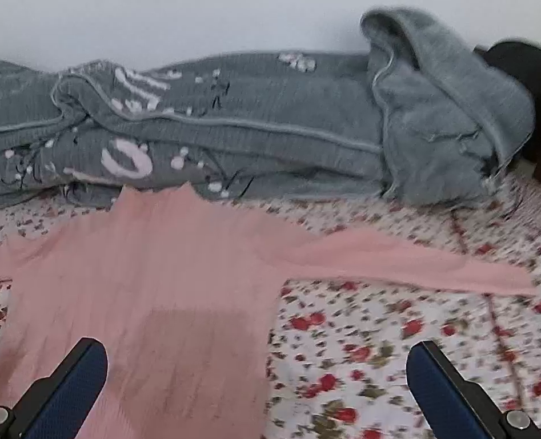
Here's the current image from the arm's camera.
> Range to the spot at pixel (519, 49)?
56.8 centimetres.
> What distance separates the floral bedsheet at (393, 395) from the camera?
29.4 centimetres.
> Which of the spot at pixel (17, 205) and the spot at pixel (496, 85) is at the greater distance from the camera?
The spot at pixel (17, 205).
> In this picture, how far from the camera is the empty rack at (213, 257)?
I can't spot any empty rack.
